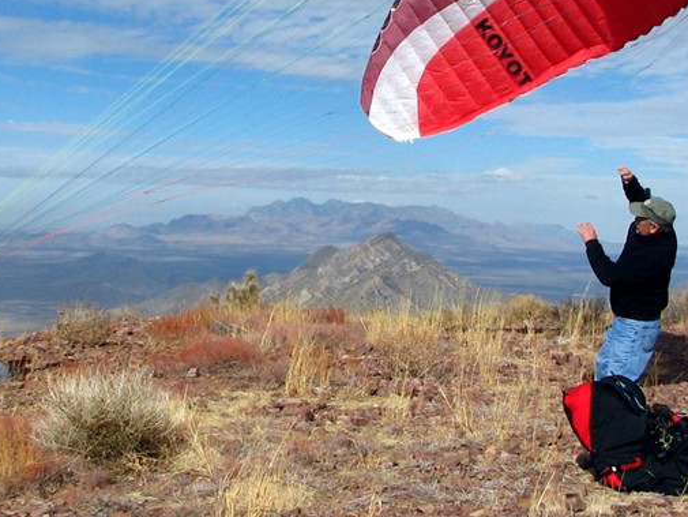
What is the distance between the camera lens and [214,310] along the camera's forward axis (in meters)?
11.7

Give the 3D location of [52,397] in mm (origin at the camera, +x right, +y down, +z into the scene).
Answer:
(-2032, 957, 6300)

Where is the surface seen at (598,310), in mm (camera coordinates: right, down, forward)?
(3388, 665, 12301)

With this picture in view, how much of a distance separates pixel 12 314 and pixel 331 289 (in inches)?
1288

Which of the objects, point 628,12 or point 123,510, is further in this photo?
point 628,12

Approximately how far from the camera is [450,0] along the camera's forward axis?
7.20 meters

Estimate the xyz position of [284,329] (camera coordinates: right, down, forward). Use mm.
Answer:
(-683, 780, 10232)

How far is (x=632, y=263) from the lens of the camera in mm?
6200

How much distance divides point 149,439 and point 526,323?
6474mm

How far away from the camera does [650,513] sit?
5.04 metres

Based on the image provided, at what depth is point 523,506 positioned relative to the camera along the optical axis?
5.04 m

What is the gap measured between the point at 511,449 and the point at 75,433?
9.36 feet

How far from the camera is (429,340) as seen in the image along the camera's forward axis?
10208 millimetres

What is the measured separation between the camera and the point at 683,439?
5.61 meters

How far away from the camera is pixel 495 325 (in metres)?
11.5

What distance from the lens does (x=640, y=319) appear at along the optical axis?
640 cm

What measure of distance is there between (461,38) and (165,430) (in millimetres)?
3854

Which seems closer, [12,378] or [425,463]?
[425,463]

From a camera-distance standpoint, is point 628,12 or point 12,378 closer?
point 628,12

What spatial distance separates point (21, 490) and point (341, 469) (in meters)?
1.92

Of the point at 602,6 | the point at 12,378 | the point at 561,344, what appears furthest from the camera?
the point at 561,344

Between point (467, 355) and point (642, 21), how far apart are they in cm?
375

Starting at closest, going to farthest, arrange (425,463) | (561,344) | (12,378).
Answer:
(425,463) → (12,378) → (561,344)
